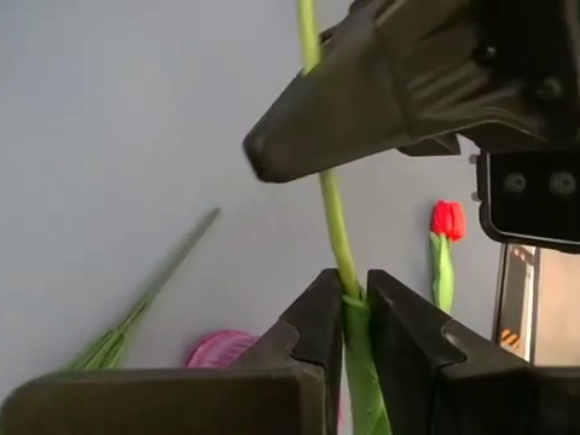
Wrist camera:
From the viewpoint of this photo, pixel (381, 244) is 39.1 cm away.
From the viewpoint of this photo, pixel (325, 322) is 7.3 cm away.
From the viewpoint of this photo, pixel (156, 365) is 26.7 cm away.
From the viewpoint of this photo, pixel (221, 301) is 29.8 cm away.
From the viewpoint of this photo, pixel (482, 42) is 9.6 cm away.
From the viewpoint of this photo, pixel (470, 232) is 47.1 cm away.
